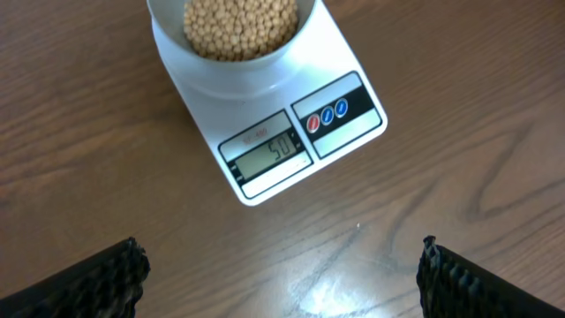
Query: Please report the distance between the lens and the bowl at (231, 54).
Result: Roughly 8.6in from the viewpoint.
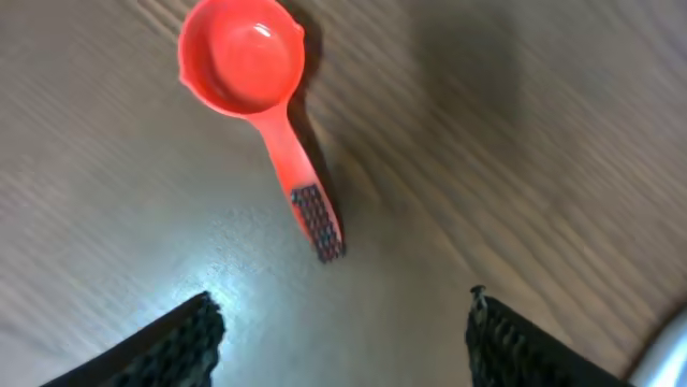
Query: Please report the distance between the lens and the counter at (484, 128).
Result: Roughly 8.9in from the viewpoint.
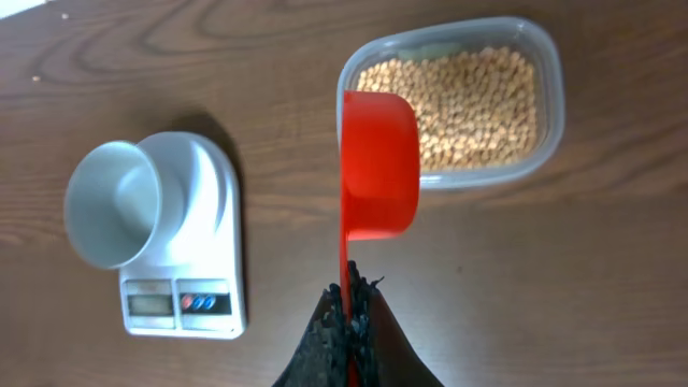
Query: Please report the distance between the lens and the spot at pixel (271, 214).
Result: Roughly 14.5in from the viewpoint.
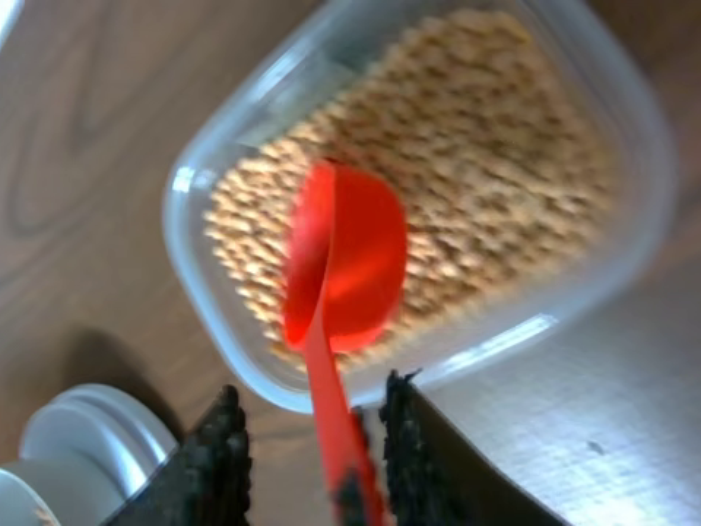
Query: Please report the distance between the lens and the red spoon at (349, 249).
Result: Roughly 5.9in from the viewpoint.
